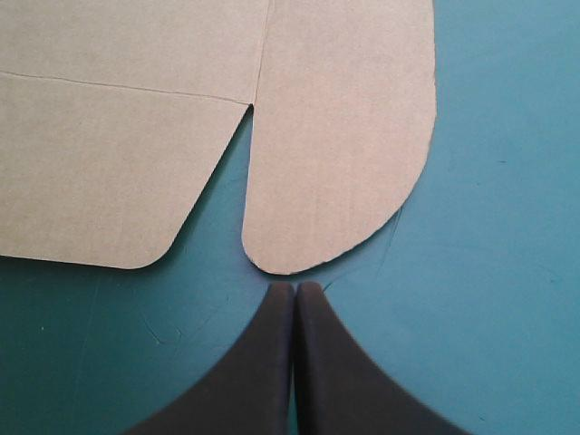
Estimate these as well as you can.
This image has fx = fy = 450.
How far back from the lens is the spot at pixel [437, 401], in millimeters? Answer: About 186 mm
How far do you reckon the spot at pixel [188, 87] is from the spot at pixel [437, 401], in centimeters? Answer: About 19.0 cm
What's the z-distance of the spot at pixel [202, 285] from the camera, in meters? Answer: About 0.208 m
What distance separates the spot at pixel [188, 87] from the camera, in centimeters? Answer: About 23.9 cm
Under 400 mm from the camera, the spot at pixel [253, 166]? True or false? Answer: True
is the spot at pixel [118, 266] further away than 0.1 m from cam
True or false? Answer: True
